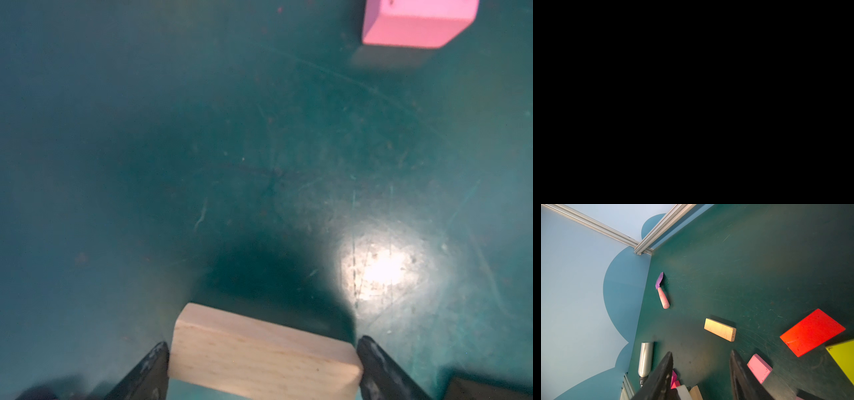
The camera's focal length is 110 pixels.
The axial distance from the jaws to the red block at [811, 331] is 4.3 cm.
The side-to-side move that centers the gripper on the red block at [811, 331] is 14.8 cm to the right.
